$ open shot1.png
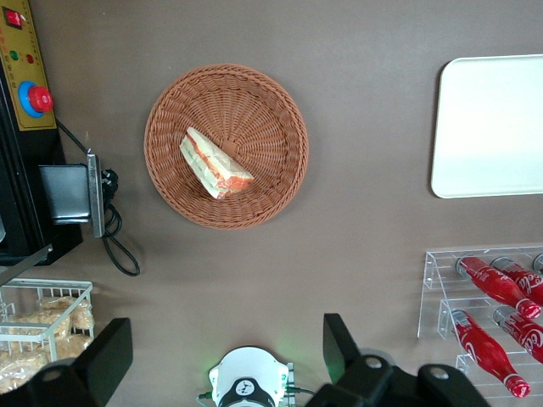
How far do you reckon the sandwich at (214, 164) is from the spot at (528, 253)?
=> About 696 mm.
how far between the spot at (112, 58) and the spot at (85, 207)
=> About 272 mm.
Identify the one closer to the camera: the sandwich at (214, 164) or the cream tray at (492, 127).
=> The sandwich.
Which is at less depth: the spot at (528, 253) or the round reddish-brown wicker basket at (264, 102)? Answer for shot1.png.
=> The round reddish-brown wicker basket at (264, 102).
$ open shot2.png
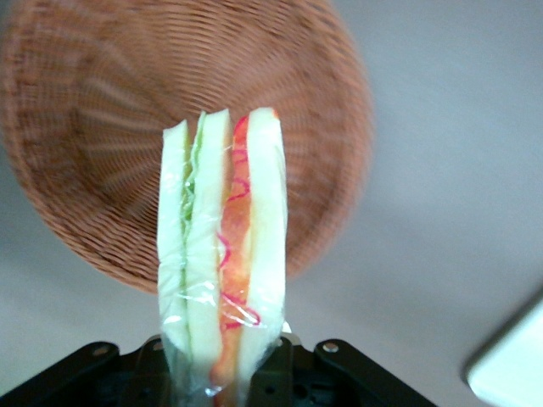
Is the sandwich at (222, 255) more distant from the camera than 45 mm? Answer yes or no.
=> Yes.
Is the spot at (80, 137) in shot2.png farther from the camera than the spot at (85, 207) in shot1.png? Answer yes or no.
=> No.
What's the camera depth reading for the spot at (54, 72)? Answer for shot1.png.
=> About 593 mm.
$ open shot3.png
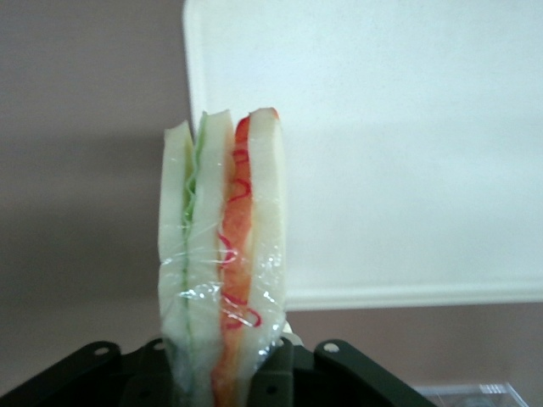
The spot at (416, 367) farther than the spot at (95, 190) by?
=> About 75 mm.
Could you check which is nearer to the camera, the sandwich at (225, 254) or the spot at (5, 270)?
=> The sandwich at (225, 254).
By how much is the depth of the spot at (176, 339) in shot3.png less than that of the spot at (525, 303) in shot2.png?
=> 261 mm.
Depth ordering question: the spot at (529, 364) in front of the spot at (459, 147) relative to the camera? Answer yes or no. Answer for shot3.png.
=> No.
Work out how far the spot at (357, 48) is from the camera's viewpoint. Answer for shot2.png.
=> About 277 mm.
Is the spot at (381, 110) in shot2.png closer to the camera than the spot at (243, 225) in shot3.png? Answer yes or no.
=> No.
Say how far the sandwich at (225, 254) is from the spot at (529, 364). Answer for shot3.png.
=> About 404 mm.
